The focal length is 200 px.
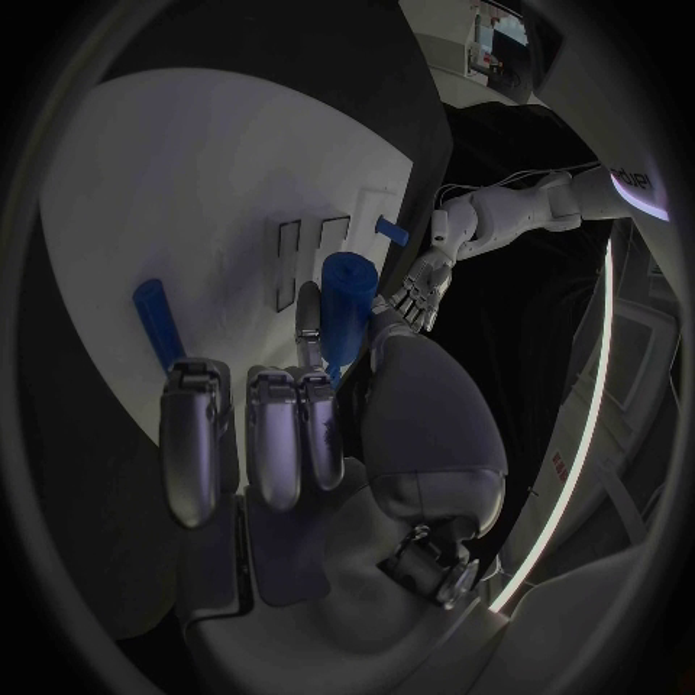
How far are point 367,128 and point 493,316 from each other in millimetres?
981

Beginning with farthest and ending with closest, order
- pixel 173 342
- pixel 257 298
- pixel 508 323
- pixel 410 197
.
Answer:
pixel 508 323 → pixel 410 197 → pixel 257 298 → pixel 173 342

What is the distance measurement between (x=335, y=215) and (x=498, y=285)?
3.363ft

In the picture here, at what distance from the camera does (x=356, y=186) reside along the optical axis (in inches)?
6.63

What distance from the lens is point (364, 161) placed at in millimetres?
159

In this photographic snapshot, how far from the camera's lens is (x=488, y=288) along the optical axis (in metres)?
0.803

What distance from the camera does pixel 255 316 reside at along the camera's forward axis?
140mm

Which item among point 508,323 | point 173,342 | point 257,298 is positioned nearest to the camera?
point 173,342

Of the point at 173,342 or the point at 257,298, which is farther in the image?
the point at 257,298

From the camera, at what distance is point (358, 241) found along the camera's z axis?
0.216 m

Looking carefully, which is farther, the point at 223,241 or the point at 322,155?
the point at 322,155

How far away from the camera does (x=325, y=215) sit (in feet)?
0.498

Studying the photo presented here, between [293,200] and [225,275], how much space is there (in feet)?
0.202

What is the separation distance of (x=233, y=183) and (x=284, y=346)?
134 mm

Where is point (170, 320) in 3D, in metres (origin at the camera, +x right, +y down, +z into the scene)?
(-0.081, -0.010, 0.070)

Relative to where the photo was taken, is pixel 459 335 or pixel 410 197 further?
pixel 459 335

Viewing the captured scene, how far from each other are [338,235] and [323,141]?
2.46 inches

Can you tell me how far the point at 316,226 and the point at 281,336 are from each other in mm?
90

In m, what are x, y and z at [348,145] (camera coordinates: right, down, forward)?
(0.005, -0.136, 0.131)

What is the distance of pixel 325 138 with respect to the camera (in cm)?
11.0

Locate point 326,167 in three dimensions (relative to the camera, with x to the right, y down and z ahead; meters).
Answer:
(-0.012, -0.111, 0.126)

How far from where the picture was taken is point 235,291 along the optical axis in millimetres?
113

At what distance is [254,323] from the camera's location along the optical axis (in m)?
0.142
